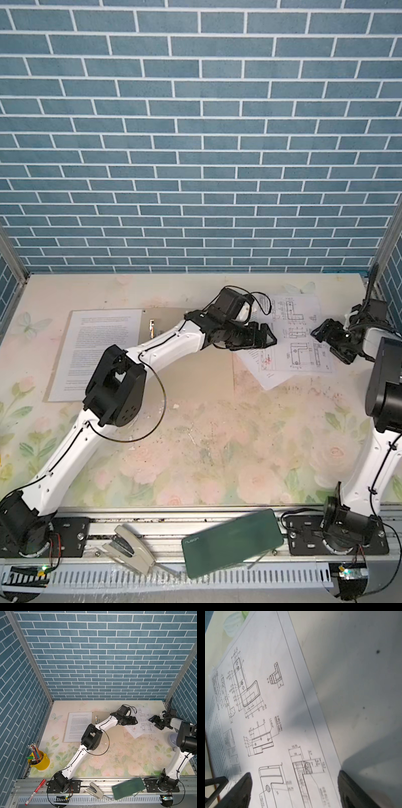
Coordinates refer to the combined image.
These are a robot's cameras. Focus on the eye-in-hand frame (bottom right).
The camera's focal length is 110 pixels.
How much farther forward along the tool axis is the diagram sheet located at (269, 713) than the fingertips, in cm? 6.3 cm
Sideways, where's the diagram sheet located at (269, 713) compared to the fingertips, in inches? Left by 1.1 in
